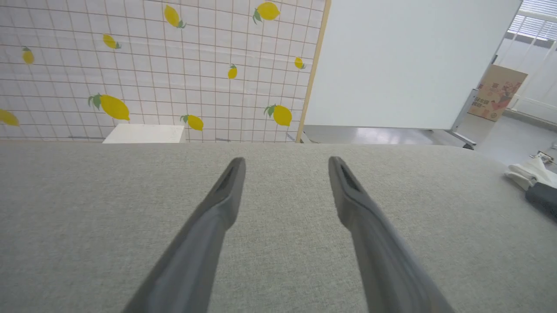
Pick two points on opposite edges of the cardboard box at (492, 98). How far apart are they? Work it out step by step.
Real span ≈ 46.7 cm
Edges: (483, 117), (509, 69)
Span in the image = √((509 - 483)² + (117 - 69)²) = 55 px
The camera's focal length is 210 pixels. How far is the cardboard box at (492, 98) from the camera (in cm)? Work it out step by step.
Distance from the camera = focal length × real span / span in the image = 210 × 46.7 / 55 = 178.3 cm
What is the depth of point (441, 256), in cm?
21.1
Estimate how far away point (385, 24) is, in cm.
95.9
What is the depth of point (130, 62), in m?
0.662
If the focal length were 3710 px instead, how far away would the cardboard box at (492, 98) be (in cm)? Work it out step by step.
Distance from the camera = focal length × real span / span in the image = 3710 × 46.7 / 55 = 3150.1 cm
